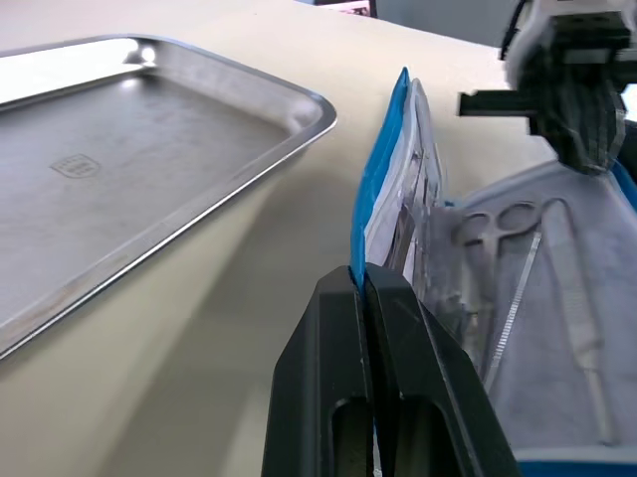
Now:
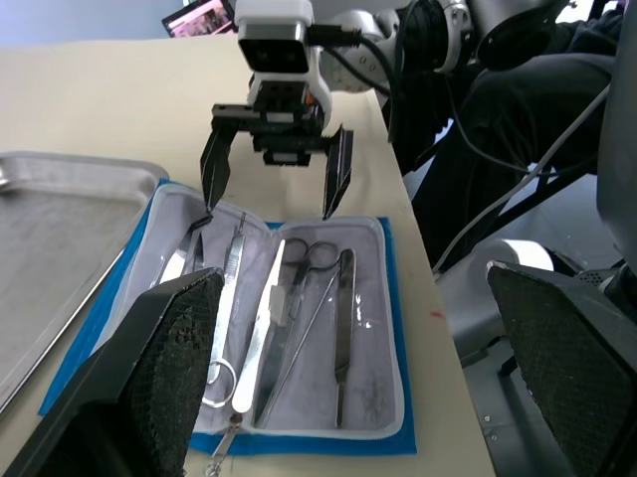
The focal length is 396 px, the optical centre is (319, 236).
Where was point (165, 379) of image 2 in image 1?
on the gripper
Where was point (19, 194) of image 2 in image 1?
[158, 81]
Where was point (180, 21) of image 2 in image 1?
[329, 6]
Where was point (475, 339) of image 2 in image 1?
hidden
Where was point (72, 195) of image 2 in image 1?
[214, 99]
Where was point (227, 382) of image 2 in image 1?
hidden
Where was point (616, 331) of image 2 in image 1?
on the gripper
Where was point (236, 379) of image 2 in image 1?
hidden
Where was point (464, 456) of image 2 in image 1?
out of view
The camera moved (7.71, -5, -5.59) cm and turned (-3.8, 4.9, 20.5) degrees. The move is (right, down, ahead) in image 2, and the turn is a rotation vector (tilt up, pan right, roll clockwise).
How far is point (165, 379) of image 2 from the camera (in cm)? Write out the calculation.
In image 1: it moves with the camera, so can't triangulate
Estimated depth: about 6.7 cm
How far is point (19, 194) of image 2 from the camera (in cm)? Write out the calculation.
In image 1: (158, 81)
Lens distortion: small
With the camera's turn undone = (158, 81) rotated by (3.8, -4.9, -20.5) degrees = (60, 121)
Parallax in y = 121 - 194 = -73 px
Pixels from centre = 121 - 236 = -115 px
Depth = (focal length * move down - pixels from centre * move ahead) / parallax = (396 * (-5) - (-115) * (-5.59)) / (-73) = (-1980 - 642.85) / (-73) = -2622.85 / (-73) = 35.9 cm
